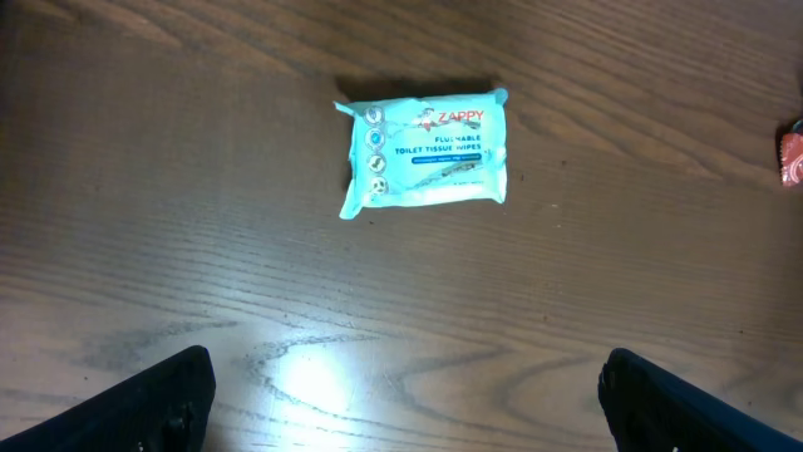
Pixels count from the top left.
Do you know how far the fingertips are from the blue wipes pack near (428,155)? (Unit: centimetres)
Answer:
19.8
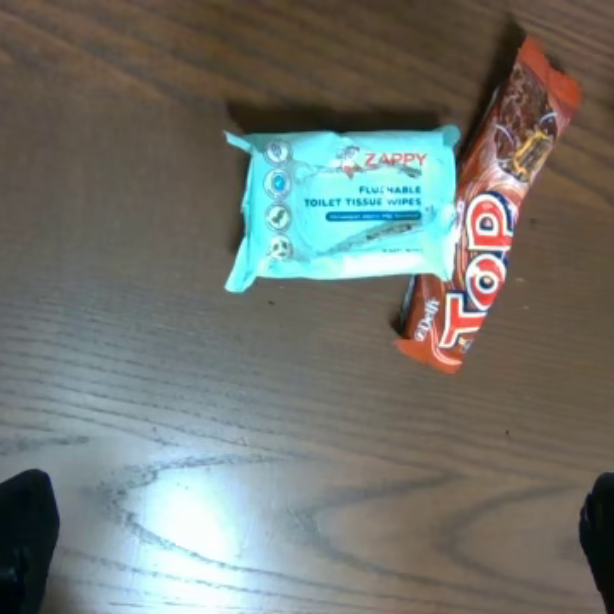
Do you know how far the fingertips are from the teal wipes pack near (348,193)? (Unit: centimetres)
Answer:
20.1
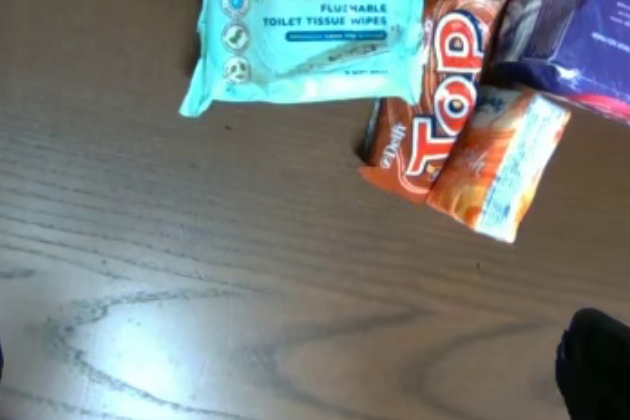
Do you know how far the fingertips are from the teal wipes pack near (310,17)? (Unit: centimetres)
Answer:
20.1
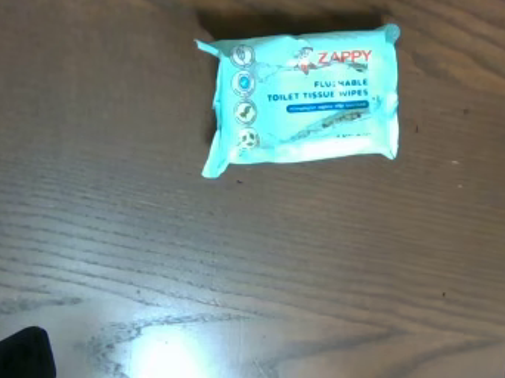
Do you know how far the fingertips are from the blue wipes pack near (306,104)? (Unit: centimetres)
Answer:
19.8
